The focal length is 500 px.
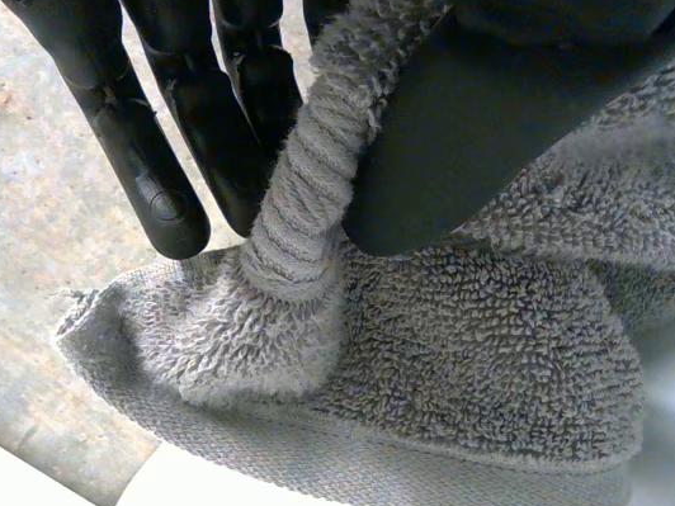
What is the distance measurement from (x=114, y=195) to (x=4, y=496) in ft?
1.232

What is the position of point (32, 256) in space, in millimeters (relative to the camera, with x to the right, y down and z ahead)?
(-358, 5, 568)

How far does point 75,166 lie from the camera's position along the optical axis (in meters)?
0.570

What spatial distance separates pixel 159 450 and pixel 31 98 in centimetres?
44.9

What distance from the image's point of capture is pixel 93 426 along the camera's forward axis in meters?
0.609

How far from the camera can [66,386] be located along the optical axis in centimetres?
59.5

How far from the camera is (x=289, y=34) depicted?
2.047 ft

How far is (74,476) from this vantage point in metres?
0.610

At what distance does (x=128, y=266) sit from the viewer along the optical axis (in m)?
0.599

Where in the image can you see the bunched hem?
[307,188]

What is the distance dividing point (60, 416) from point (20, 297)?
15.4 centimetres

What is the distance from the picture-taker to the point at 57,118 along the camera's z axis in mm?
559

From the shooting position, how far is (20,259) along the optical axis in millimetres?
565

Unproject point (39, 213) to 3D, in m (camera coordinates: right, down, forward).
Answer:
(-0.348, -0.046, 0.565)

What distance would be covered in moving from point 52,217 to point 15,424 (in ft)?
0.833
